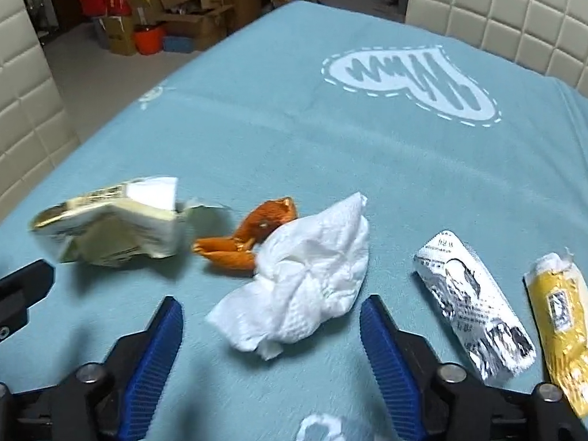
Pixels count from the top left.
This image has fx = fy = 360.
[request] Moving the tissue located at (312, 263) toward the silver wrapper located at (491, 334): is that a move to the left or to the right in this view?
[reply] Right
[request] Does the width of the tissue fall short of 2 centimeters? Write 1 for yes and 0 for no.
[reply] 0
[request] Pretend the robot grabs the tissue and brings it to the yellow wrapper located at (558, 297). Does the gripper carry it left or right in the frame?
[reply] Right
